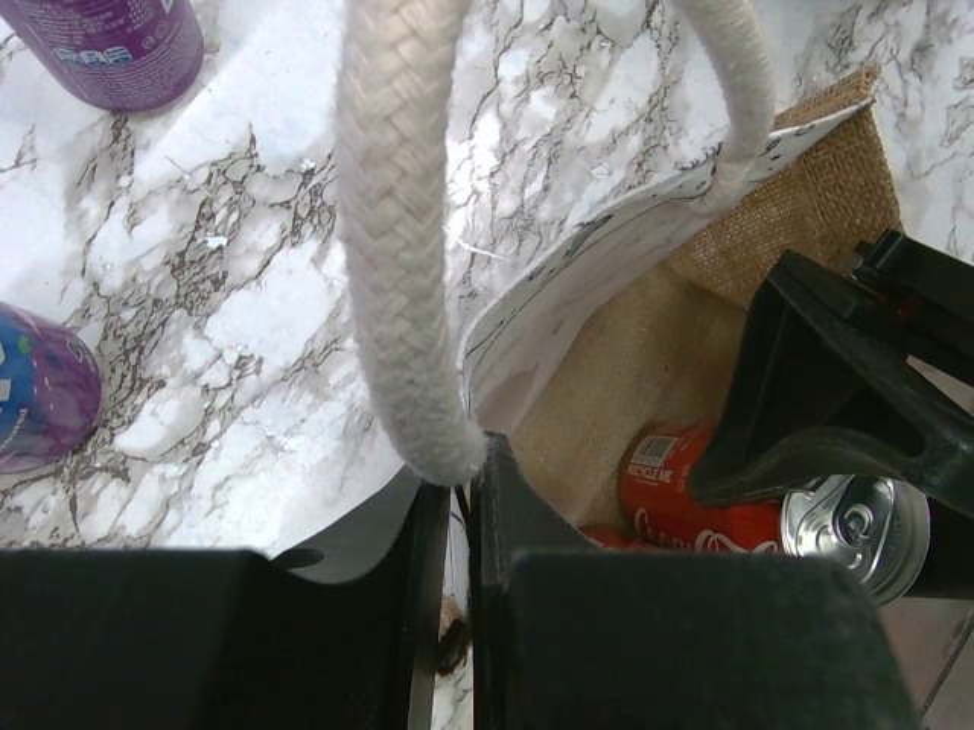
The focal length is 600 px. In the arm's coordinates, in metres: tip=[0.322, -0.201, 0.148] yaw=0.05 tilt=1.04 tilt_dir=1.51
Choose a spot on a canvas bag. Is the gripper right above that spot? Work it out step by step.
Canvas bag: pixel (525, 391)
Spot straight below the gripper: (422, 455)
Error right in the picture: about 0.043 m
Error up in the picture: about 0.028 m
Picture right, in the arm's axes = (cos(yaw), sin(yaw)) = (cos(0.05), sin(0.05)) = (0.999, 0.050)
Picture up, in the arm's axes = (-sin(yaw), cos(yaw)) = (-0.050, 0.999)
Move = error right * picture right + error up * picture up = 0.043 * (0.999, 0.050) + 0.028 * (-0.050, 0.999) = (0.042, 0.030) m
Target = tip + move = (0.322, -0.201) + (0.042, 0.030) = (0.364, -0.171) m
Distance to move = sqrt(0.042^2 + 0.030^2) = 0.052 m
Lined up (within 0.02 m)? 0.052 >= 0.02, so no
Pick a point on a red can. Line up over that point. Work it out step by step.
Red can: pixel (661, 457)
Spot straight below the gripper: (422, 455)
Error right in the picture: about 0.100 m
Error up in the picture: about -0.002 m
Picture right, in the arm's axes = (cos(yaw), sin(yaw)) = (cos(0.05), sin(0.05)) = (0.999, 0.050)
Picture up, in the arm's axes = (-sin(yaw), cos(yaw)) = (-0.050, 0.999)
Move = error right * picture right + error up * picture up = 0.100 * (0.999, 0.050) + (-0.002) * (-0.050, 0.999) = (0.100, 0.003) m
Target = tip + move = (0.322, -0.201) + (0.100, 0.003) = (0.422, -0.198) m
Distance to move = sqrt(0.100^2 + 0.003^2) = 0.100 m
Lined up already (within 0.02 m)? 0.100 >= 0.02, so no
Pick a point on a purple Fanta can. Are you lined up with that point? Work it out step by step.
Purple Fanta can: pixel (127, 57)
Spot straight below the gripper: (422, 455)
Error right in the picture: about -0.120 m
Error up in the picture: about 0.152 m
Picture right, in the arm's axes = (cos(yaw), sin(yaw)) = (cos(0.05), sin(0.05)) = (0.999, 0.050)
Picture up, in the arm's axes = (-sin(yaw), cos(yaw)) = (-0.050, 0.999)
Move = error right * picture right + error up * picture up = -0.120 * (0.999, 0.050) + 0.152 * (-0.050, 0.999) = (-0.127, 0.146) m
Target = tip + move = (0.322, -0.201) + (-0.127, 0.146) = (0.195, -0.055) m
Distance to move = sqrt((-0.127)^2 + 0.146^2) = 0.194 m
Lined up (within 0.02 m)? 0.194 >= 0.02, so no
